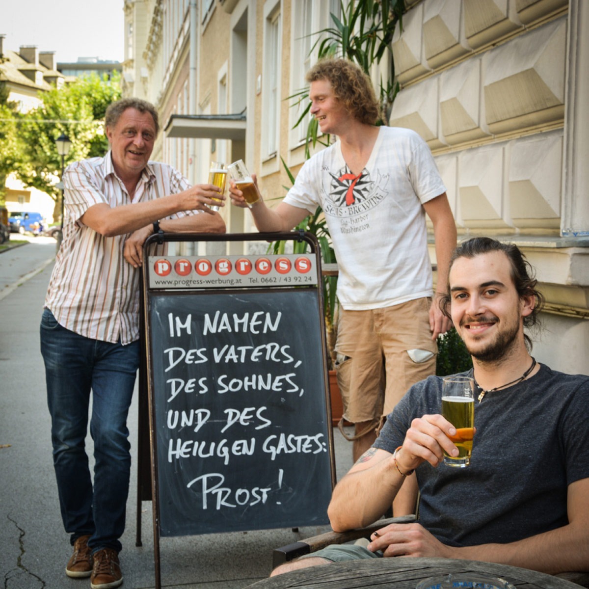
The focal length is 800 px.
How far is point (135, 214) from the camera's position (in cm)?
337

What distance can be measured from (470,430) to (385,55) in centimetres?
474

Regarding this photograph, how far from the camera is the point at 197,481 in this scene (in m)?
3.41

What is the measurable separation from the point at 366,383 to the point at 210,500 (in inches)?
34.2

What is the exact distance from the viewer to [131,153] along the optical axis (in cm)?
356

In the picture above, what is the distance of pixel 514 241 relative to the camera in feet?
13.2

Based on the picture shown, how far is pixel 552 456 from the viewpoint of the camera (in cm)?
205

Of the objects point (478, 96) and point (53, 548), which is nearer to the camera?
point (53, 548)

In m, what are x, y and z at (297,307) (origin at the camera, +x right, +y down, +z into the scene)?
(0.01, 0.06, 3.63)

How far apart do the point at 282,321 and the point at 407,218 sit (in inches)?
28.3

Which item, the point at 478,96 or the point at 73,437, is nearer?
the point at 73,437

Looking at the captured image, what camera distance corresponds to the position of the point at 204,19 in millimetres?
18719

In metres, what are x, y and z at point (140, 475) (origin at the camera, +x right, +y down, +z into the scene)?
(-0.72, 0.84, 3.72)

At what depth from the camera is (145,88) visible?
1812 inches

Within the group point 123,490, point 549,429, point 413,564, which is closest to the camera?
point 413,564

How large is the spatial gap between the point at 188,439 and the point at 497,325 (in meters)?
1.67

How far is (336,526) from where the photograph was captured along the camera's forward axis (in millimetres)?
2242

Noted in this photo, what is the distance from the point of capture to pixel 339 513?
2232 millimetres

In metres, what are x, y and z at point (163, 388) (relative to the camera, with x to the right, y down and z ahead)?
(-0.56, 0.40, 3.43)

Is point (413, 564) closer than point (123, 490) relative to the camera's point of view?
Yes

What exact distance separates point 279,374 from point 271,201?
795 cm

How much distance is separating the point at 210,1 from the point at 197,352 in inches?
616

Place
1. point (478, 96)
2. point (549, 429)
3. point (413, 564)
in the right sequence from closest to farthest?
1. point (413, 564)
2. point (549, 429)
3. point (478, 96)
